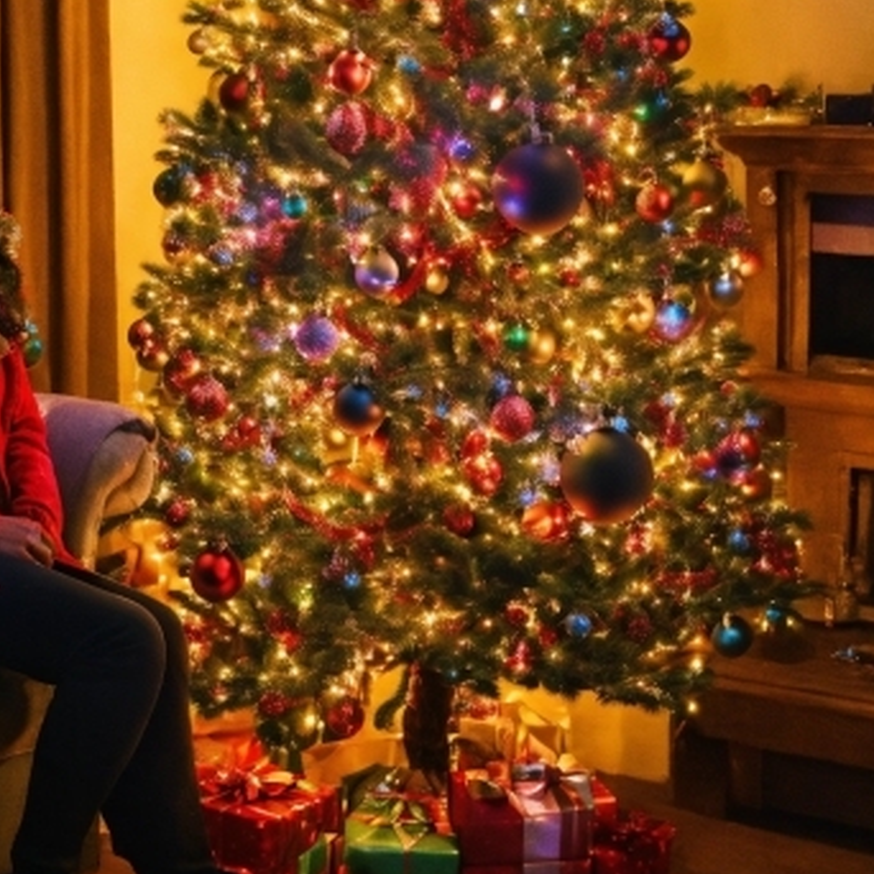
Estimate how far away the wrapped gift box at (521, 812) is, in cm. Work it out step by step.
Edge pixels: (451, 818), (593, 818)
Physical size ≈ 22.9 cm
Size in the image = 593 - 451 = 142 px
Focal length ≈ 2290 px
Depth = focal length × physical size / size in the image = 2290 × 22.9 / 142 = 369.3 cm
